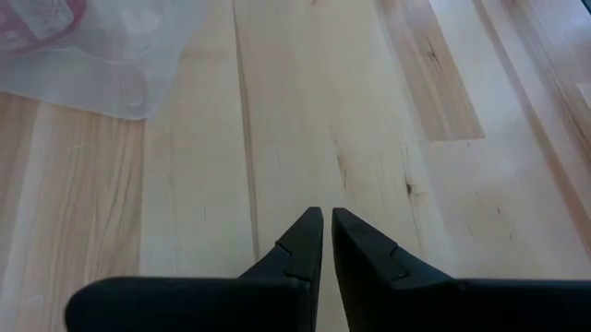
[INFO] end effector lateral offset to the red can (inches; count right as positive): -5
[INFO] remaining fingertip advance to the red can (inches): 2
